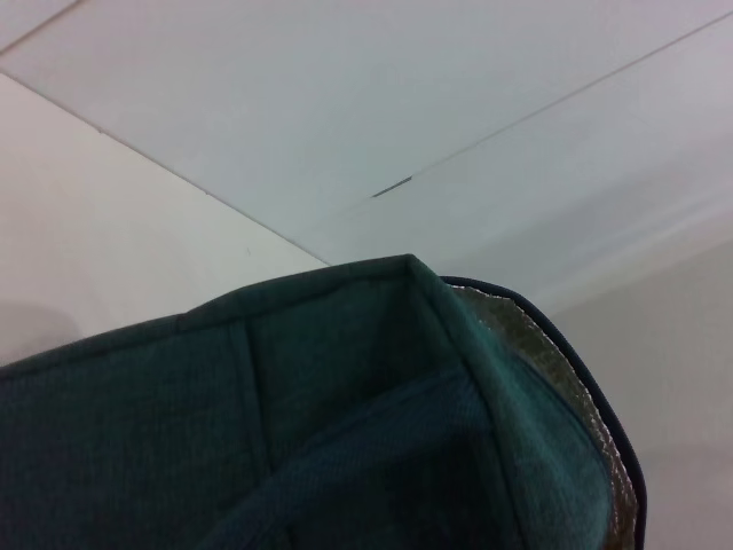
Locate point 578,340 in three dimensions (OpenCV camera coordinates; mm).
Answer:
(457, 130, 1459)

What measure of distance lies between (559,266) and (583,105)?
53.8 centimetres

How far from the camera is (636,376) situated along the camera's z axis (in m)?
1.42

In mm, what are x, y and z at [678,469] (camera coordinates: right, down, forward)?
(624, 374, 1379)

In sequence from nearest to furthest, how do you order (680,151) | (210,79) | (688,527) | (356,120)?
(210,79) < (356,120) < (680,151) < (688,527)

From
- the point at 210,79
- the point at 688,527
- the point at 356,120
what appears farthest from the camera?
the point at 688,527

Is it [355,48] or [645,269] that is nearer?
[355,48]

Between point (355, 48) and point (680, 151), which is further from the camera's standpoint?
point (680, 151)

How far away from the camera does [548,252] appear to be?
1.05 m

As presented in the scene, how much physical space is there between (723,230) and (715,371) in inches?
11.25

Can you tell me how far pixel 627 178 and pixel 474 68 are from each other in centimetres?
40.4

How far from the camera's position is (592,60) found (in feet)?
1.90

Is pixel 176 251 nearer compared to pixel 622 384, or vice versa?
pixel 176 251

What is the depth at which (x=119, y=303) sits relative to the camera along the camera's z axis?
1.324 feet

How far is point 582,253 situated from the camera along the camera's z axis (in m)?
1.13

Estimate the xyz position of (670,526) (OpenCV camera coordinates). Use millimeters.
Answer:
(604, 483, 1368)

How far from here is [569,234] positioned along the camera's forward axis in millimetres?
1001

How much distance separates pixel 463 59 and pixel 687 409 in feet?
3.67

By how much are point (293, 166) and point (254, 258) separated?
0.306 feet

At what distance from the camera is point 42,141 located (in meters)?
0.40

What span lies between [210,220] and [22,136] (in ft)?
0.65

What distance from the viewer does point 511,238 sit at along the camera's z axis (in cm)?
94.5

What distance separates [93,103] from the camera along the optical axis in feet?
1.44
